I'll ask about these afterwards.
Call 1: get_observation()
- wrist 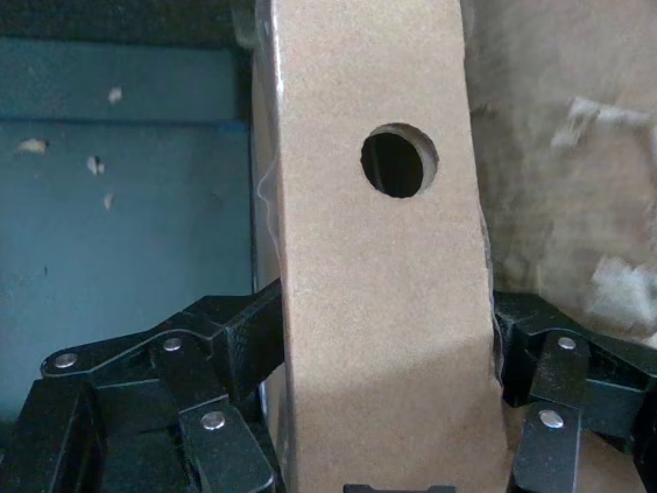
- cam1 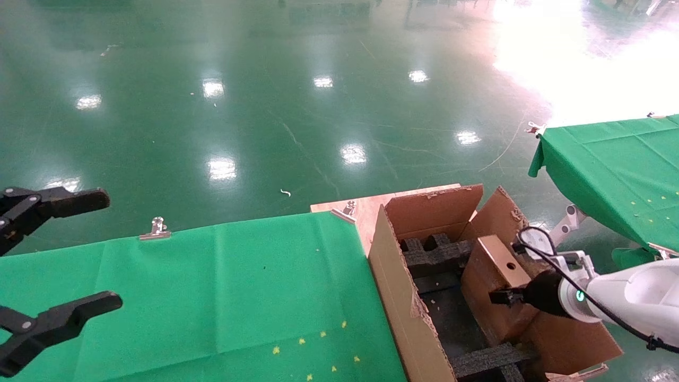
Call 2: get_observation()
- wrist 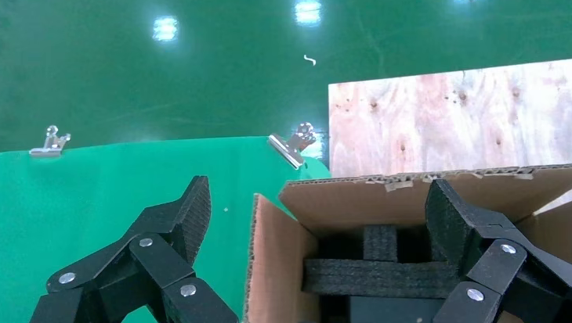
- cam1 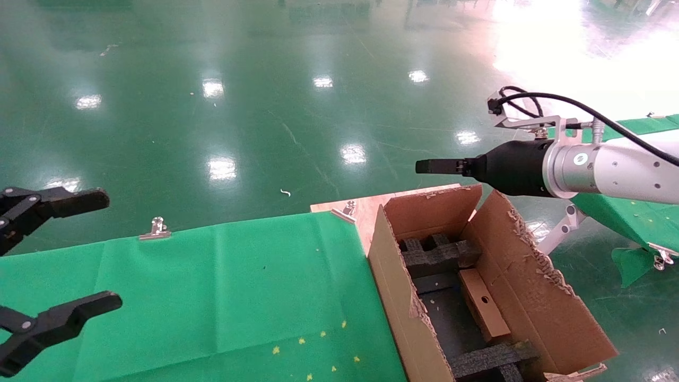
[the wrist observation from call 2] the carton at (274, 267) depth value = 32.9 cm
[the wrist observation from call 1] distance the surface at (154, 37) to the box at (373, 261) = 19.6 cm
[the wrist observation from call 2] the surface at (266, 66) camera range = 61.1 cm
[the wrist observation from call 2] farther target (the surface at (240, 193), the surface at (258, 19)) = The surface at (258, 19)
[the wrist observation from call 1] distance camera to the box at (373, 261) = 12.0 cm
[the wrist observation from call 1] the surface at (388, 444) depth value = 11.6 cm
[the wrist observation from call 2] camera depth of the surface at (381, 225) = 40.6 cm
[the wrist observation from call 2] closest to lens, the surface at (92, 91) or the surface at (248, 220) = The surface at (248, 220)
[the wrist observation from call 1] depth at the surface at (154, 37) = 25.4 cm
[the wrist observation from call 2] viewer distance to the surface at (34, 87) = 75.3 cm
